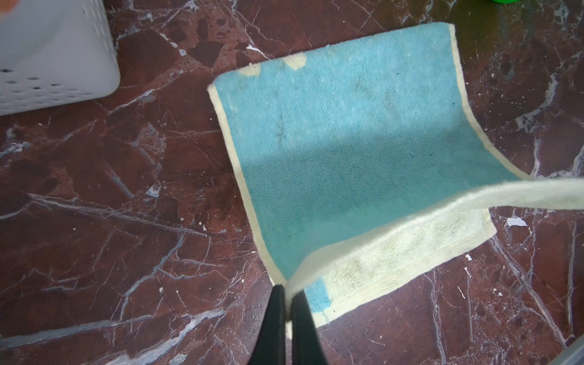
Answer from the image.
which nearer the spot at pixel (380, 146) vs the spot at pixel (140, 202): The spot at pixel (140, 202)
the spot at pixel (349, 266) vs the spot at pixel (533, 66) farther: The spot at pixel (533, 66)
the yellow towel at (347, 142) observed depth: 20.3 cm
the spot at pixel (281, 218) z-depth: 18.7 cm
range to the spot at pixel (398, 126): 21.1 cm
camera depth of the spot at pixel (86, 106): 17.4 cm
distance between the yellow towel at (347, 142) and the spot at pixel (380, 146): 3.5 cm
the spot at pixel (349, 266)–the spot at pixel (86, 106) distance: 27.0 cm
